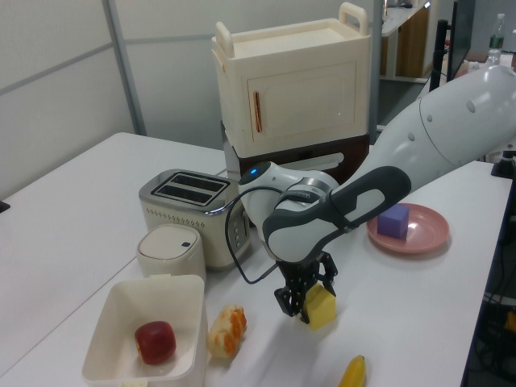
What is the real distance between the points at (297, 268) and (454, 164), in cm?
37.8
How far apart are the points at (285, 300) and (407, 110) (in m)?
0.45
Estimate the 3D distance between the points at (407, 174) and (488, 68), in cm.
16.0
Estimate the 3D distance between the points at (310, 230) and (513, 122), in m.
0.30
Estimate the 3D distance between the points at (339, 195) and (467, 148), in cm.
17.4
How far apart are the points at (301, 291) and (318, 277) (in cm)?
4.6
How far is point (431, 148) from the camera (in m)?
0.63
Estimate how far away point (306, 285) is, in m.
0.96
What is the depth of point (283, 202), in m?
0.79
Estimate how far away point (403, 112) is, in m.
0.67
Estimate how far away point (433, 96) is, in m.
0.64
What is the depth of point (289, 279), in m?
0.95
